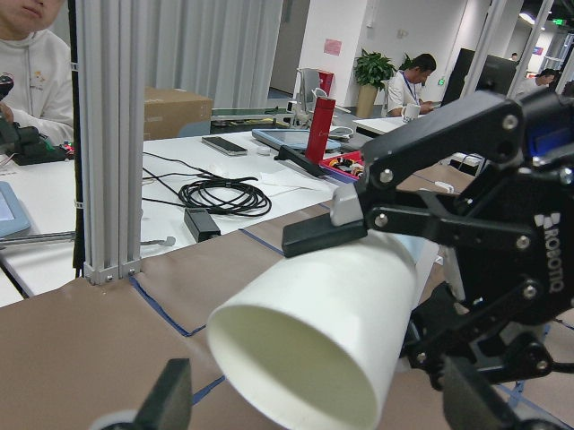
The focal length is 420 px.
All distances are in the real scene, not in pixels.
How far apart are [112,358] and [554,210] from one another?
42.3 cm

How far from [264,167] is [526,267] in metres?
1.14

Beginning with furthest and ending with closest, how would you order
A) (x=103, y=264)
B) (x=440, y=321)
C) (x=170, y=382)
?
(x=103, y=264) > (x=440, y=321) > (x=170, y=382)

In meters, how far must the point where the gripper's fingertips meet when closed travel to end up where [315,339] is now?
0.03

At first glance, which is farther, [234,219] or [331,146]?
[331,146]

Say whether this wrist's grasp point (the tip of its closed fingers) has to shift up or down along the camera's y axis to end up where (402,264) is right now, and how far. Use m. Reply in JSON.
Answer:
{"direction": "up", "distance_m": 0.034}

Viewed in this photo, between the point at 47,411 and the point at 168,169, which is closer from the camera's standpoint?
the point at 47,411

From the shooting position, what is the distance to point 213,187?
42.39 inches

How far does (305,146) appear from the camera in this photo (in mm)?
1466

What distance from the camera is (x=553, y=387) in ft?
1.72

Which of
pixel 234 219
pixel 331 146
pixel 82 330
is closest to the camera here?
pixel 82 330

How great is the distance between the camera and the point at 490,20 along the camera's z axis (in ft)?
3.98

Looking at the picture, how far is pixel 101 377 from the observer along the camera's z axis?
413mm

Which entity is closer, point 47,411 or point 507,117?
point 507,117

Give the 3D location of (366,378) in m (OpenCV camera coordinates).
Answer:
(0.028, 0.059, 0.152)

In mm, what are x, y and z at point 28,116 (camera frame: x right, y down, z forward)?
(-704, -270, 1119)

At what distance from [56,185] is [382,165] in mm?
942

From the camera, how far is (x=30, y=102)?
4.147ft

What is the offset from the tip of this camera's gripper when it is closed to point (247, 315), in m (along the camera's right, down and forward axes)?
(-0.031, -0.013, 0.027)

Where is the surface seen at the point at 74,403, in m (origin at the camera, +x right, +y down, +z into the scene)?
(-0.197, 0.172, 0.382)

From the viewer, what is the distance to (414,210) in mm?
184

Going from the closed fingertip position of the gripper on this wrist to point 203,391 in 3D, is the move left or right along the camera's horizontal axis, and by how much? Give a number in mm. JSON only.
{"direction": "left", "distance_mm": 100}

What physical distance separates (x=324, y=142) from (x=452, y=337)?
47.59 inches

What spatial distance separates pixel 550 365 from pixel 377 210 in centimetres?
12.4

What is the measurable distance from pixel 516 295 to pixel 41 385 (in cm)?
41.2

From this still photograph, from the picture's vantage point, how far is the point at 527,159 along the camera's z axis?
18.2 centimetres

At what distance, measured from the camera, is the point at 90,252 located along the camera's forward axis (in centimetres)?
51.6
